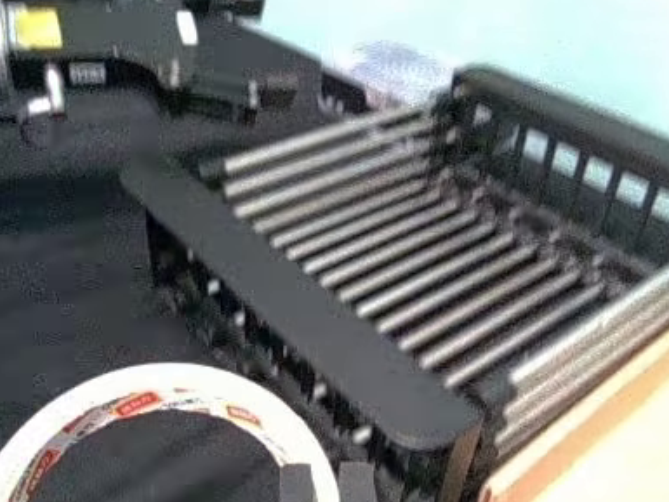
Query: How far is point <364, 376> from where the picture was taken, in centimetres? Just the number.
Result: 22.9
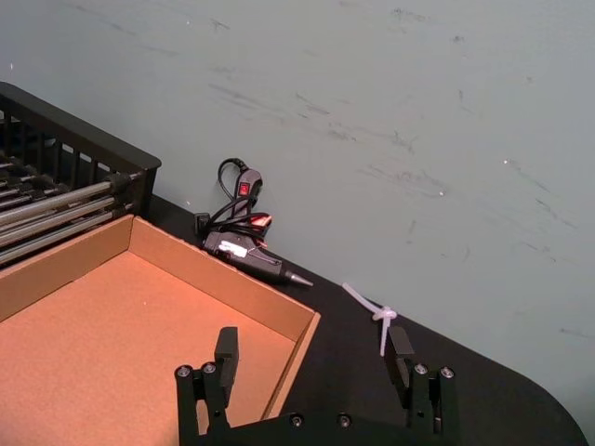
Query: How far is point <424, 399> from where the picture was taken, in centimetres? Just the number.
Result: 14.8
